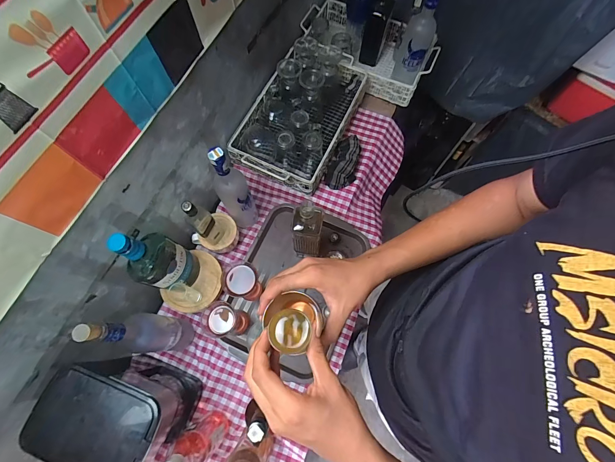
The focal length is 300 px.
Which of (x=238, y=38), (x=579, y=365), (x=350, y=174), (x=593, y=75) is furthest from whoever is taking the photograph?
(x=593, y=75)

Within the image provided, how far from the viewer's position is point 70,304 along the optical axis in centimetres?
54.5

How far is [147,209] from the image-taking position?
0.629 meters

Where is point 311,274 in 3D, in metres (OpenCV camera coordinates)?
(0.004, 0.054, 0.372)

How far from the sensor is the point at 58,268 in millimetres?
487

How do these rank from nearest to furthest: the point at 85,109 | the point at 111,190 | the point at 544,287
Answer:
the point at 544,287
the point at 85,109
the point at 111,190

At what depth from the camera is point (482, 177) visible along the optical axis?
1684 millimetres

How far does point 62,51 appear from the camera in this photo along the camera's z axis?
36.3cm

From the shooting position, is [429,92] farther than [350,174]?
Yes

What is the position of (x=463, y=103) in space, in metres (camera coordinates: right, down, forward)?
(0.564, -0.461, 1.091)

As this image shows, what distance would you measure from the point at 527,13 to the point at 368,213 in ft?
2.414

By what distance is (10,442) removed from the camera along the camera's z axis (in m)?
0.546

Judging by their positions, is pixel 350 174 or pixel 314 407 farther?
pixel 350 174

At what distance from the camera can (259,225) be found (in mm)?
871

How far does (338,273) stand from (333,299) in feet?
0.115

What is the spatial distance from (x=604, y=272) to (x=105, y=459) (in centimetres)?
67.1

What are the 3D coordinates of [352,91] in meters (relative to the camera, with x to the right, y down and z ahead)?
(0.143, -0.447, 0.966)

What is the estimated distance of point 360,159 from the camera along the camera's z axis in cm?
88.9

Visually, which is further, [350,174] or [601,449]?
[350,174]

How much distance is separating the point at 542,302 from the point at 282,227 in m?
0.693

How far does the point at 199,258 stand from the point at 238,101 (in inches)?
16.66

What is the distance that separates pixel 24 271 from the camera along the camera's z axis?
436 millimetres

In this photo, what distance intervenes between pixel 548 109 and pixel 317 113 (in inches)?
36.32
